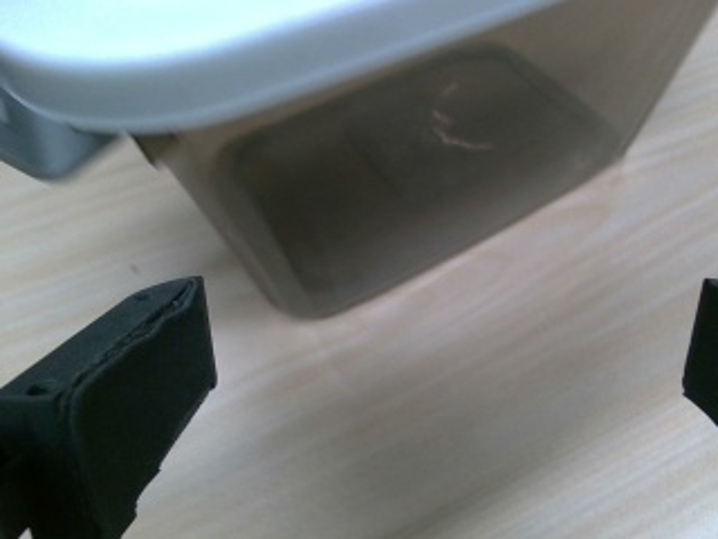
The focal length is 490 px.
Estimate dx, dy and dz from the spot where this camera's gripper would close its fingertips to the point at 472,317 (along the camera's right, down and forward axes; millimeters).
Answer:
(27, 13, 88)

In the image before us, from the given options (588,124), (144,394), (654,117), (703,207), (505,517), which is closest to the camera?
(144,394)

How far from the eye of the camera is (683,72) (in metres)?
0.266

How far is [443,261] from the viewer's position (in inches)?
8.41

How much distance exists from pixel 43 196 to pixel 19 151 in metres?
0.166

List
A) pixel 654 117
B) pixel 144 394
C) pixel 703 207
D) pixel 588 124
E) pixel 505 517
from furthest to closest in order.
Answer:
pixel 654 117, pixel 703 207, pixel 588 124, pixel 505 517, pixel 144 394

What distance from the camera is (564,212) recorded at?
0.223 metres

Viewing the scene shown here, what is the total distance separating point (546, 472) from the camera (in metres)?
0.165

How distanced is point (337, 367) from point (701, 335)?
0.137 m

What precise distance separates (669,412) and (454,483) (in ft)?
0.278

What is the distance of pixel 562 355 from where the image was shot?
0.612 ft

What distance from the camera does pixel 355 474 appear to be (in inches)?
6.82

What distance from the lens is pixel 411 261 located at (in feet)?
0.655

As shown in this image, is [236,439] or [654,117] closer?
[236,439]

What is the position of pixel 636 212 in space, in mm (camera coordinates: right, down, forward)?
(131, -27, 218)

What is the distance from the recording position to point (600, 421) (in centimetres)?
17.2

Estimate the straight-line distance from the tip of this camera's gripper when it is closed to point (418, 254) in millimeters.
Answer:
87

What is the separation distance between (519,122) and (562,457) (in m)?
0.119

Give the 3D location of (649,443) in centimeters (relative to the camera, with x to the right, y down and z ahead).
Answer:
(10.5, 6.3, 16.5)

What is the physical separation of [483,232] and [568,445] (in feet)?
0.304

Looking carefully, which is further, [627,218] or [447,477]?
[627,218]

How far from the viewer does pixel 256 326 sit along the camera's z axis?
209 mm

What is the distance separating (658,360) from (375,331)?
0.370 ft

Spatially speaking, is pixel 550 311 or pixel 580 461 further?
pixel 550 311

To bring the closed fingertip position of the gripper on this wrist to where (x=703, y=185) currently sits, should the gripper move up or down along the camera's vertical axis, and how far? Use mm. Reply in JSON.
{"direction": "up", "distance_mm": 49}

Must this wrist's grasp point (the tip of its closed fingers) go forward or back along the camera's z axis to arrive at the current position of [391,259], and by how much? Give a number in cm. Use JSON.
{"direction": "forward", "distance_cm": 7.9}

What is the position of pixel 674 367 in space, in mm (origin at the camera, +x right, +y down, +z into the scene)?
(123, 38, 178)
